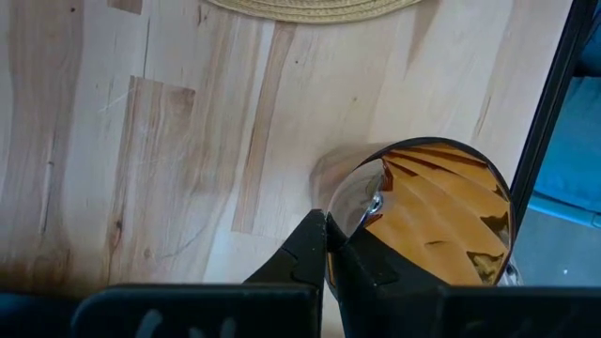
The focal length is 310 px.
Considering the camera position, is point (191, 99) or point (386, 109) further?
point (386, 109)

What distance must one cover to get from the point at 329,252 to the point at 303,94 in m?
0.168

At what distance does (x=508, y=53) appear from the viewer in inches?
9.94

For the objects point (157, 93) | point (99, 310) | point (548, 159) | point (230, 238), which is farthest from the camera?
point (548, 159)

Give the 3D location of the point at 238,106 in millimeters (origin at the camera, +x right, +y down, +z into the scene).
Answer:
(-48, -49, 231)

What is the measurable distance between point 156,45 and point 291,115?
0.354 feet

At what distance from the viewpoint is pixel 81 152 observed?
21.8 centimetres

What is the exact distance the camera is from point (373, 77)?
0.242m

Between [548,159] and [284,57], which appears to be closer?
[284,57]

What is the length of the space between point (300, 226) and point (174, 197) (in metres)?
0.176

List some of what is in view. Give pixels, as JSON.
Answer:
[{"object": "shiny metal spoon", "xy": [373, 199]}, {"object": "amber cup", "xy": [441, 216]}]

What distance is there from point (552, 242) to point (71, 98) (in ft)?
5.194

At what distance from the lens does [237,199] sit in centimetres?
24.4

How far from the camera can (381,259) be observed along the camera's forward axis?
6.9 cm

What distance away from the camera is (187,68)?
21.9 centimetres

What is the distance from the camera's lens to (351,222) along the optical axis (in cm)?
8.8

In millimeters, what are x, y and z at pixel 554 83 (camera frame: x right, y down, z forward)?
(216, -76, 258)

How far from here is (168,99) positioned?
22.2cm
